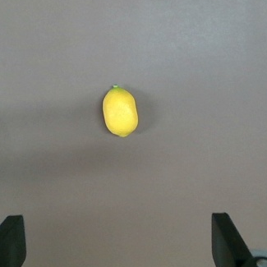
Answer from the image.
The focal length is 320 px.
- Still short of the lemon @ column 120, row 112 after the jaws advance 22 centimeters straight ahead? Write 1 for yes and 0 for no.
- 1
